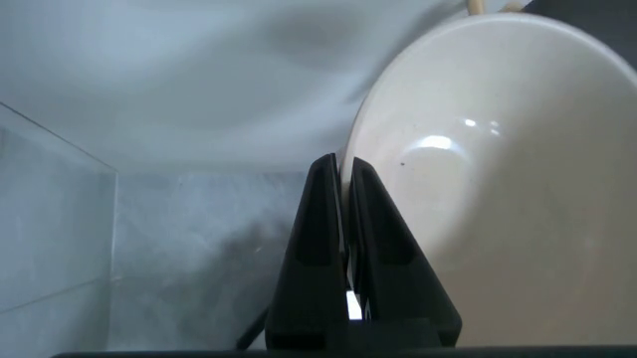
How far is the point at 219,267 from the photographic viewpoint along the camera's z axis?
2.573 feet

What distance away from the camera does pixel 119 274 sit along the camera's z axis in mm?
721

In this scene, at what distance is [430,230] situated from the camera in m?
0.187

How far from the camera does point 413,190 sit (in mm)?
185

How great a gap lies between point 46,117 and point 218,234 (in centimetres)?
48.5

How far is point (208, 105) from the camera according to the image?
0.345 meters

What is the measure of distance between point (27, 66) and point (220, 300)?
25.45 inches

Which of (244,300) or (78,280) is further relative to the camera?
(244,300)

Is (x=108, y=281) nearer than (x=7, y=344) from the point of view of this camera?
No

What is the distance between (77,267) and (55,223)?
116 millimetres

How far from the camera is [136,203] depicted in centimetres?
74.8

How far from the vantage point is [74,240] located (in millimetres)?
549

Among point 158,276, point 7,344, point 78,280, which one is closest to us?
point 7,344

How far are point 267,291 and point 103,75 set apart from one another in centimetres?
65.1

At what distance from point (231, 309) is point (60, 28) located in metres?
0.704

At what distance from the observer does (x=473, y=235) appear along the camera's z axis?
188mm

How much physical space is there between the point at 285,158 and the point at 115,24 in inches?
16.65

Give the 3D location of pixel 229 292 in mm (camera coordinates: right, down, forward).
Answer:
(-216, 263, 783)

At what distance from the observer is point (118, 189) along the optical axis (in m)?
0.741

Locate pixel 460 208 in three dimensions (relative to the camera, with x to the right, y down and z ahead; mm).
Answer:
(83, 14, 189)

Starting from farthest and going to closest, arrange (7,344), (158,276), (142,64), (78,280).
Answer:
(158,276)
(78,280)
(7,344)
(142,64)

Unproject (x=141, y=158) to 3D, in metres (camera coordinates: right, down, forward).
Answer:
(-0.310, -0.046, 0.565)
